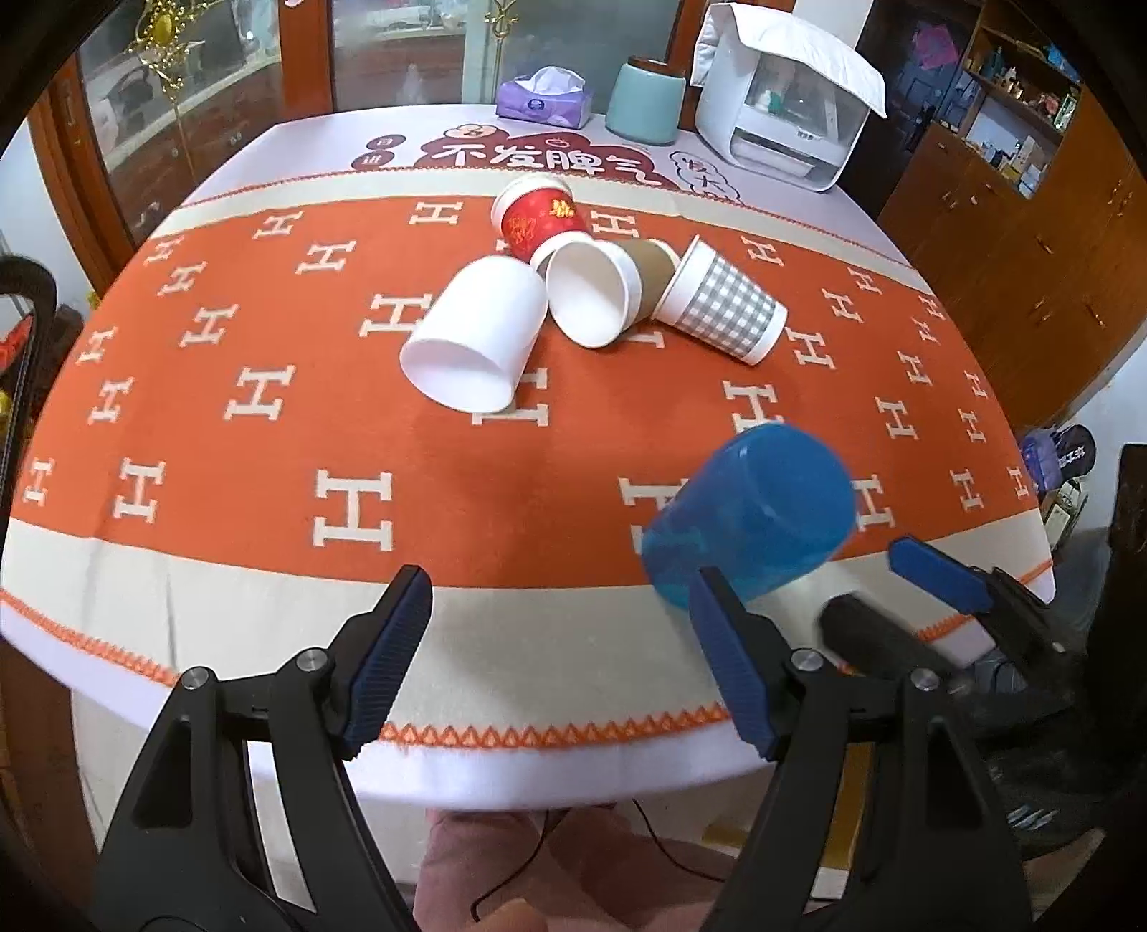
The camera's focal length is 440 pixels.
how far away is the brown-sleeved cup at (x=603, y=287) from the camera in this shot
Use mm. Approximately 274 mm.
Where in the image can you see a white cup? (x=477, y=334)
Where in the image do you see the blue plastic cup, and how far from the camera (in mm)? (x=753, y=513), 150 mm
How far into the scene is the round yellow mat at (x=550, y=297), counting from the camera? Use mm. Not in frame.
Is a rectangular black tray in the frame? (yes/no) No.
